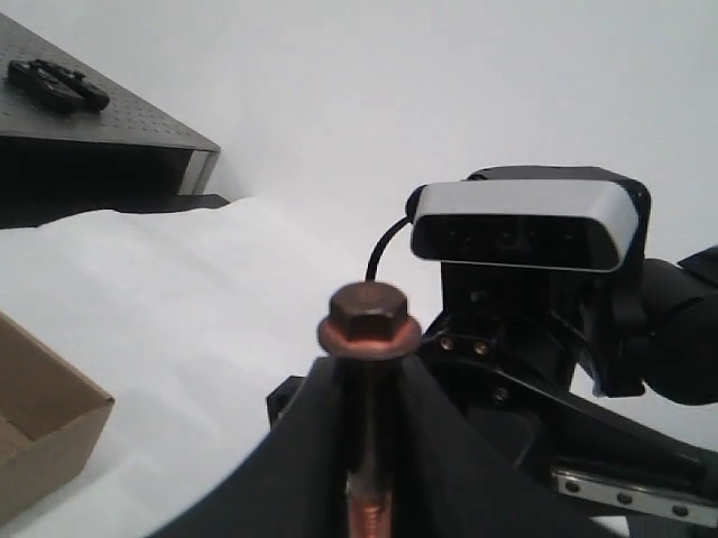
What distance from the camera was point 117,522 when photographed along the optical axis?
28.0 cm

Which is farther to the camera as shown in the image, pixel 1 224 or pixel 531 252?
pixel 1 224

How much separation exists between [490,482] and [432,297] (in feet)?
2.249

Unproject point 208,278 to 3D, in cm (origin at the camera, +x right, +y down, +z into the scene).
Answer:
(-15.2, 3.3, 55.5)

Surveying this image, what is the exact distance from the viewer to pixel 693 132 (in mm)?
628

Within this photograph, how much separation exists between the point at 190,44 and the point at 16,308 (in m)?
0.556

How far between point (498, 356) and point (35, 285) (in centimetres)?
37.2

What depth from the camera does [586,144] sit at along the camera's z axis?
0.663 m

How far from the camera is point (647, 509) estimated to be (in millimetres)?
151

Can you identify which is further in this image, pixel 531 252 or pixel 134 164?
pixel 134 164

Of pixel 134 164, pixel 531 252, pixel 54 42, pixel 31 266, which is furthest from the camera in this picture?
pixel 54 42

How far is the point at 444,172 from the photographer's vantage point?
723 millimetres

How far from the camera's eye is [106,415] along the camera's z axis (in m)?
0.280

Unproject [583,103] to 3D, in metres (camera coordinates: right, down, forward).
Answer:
(0.264, -0.168, 0.658)

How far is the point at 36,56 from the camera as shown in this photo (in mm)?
768

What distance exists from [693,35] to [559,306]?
0.584 metres

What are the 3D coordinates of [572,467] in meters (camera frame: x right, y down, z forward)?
(0.061, 0.064, 0.160)

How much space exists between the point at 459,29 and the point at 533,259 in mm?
596

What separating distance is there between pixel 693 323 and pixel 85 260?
448 mm

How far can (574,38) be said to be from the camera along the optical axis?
653 mm

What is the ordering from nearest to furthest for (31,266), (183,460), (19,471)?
(19,471), (183,460), (31,266)

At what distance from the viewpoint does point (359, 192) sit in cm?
76.6

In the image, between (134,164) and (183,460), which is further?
(134,164)
